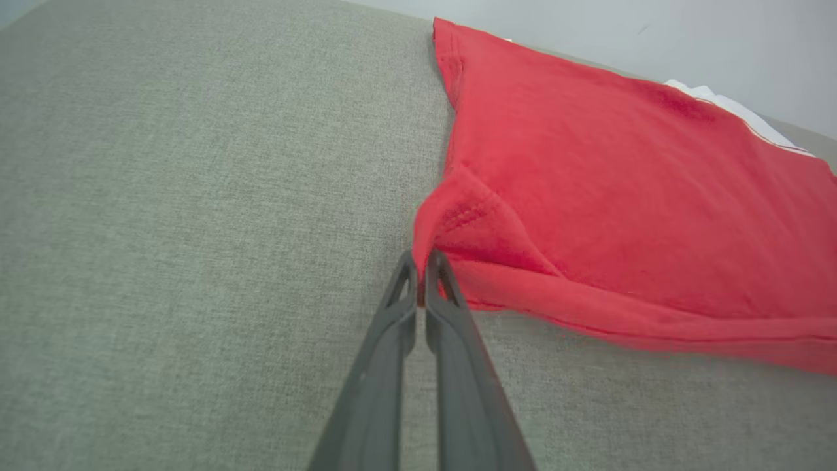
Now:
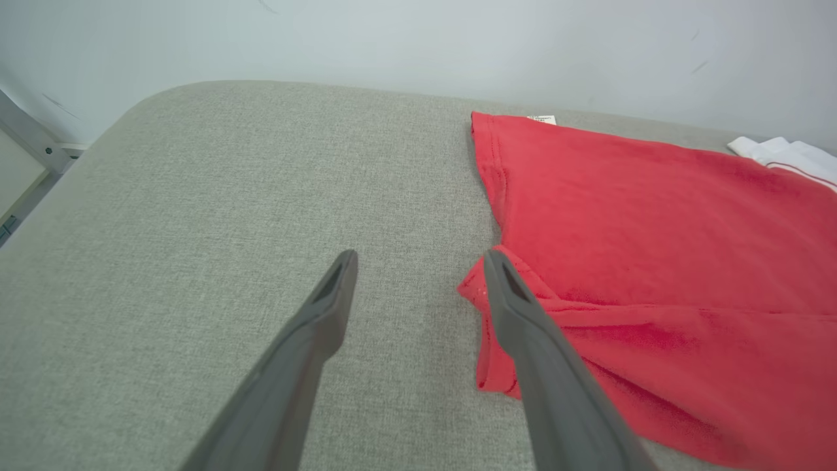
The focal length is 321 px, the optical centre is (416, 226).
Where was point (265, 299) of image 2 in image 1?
[215, 146]
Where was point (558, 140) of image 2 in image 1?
[512, 54]
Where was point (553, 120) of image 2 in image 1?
[510, 40]
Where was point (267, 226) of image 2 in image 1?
[219, 87]
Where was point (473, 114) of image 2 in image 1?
[436, 20]
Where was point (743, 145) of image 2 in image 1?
[672, 86]
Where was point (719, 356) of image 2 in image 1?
[637, 221]
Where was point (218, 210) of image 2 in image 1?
[166, 71]
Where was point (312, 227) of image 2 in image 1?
[267, 92]
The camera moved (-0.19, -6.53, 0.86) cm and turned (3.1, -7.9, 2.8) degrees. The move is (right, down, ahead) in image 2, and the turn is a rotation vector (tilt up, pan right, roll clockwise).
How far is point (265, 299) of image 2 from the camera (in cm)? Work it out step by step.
Match in image 1: (215, 146)
Lens distortion: small
With the camera's turn undone = (215, 146) rotated by (-3.1, 7.9, -2.8) degrees = (271, 177)
Shift in y = 177 - 299 = -122 px
Pixels from centre = 177 - 226 = -49 px
Depth = (focal length · move down - pixels from centre · move ahead) / shift = (321 · (-6.53) - (-49) · 0.86) / (-122) = (-2096.13 - (-42.14)) / (-122) = -2053.99 / (-122) = 16.8 cm
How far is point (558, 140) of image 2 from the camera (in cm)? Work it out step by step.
Match in image 1: (512, 54)
Lens distortion: small
With the camera's turn undone = (512, 54) rotated by (-3.1, 7.9, -2.8) degrees = (551, 62)
Shift in y = 62 - 140 = -78 px
Pixels from centre = 62 - 226 = -164 px
Depth = (focal length · move down - pixels from centre · move ahead) / shift = (321 · (-6.53) - (-164) · 0.86) / (-78) = (-2096.13 - (-141.04)) / (-78) = -1955.09 / (-78) = 25.1 cm
